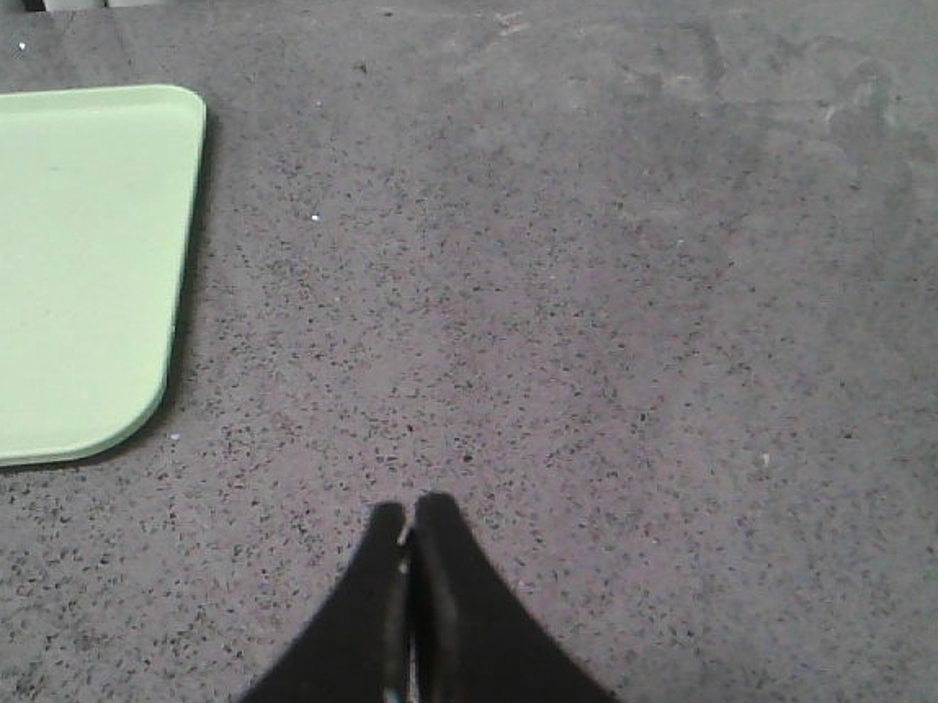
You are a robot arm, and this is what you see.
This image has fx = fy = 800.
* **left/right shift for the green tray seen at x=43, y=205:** Left by 20 cm
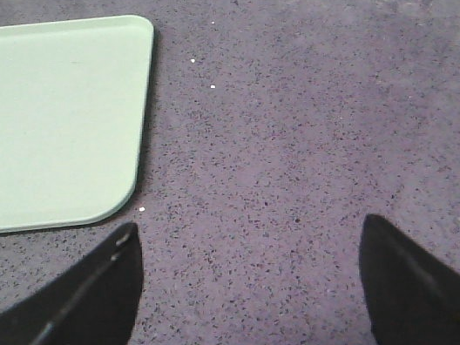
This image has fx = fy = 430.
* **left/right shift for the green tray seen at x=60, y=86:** Left by 19 cm
